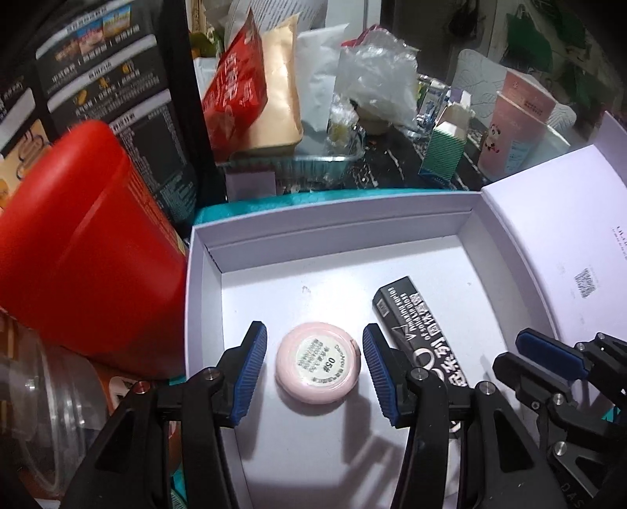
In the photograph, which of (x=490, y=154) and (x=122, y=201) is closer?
(x=122, y=201)

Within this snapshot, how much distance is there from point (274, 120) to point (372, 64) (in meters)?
0.118

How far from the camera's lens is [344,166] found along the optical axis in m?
0.219

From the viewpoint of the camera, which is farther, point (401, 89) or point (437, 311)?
point (401, 89)

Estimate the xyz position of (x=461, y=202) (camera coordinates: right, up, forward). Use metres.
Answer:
(0.120, 0.050, 0.163)

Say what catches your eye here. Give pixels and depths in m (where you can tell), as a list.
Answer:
- shallow white cardboard box (333, 227): 0.163 m
- small round cosmetic jar (318, 362): 0.126 m
- dark tabletop (392, 165): 0.278 m
- red canister (86, 243)

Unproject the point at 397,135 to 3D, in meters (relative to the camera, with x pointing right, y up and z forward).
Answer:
(0.134, 0.203, 0.323)

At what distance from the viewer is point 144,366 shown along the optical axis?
10.5 cm

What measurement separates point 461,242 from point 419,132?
0.242 meters

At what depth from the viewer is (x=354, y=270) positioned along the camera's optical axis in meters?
0.182

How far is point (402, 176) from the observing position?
10.44 inches

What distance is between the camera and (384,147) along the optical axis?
30.0 centimetres

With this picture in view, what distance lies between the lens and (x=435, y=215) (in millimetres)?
171

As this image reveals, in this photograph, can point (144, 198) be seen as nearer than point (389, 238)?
Yes

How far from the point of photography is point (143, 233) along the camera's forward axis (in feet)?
0.282

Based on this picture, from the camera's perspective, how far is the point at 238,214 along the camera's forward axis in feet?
0.695

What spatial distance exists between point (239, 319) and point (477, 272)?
0.666 feet

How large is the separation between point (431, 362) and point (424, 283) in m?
0.070
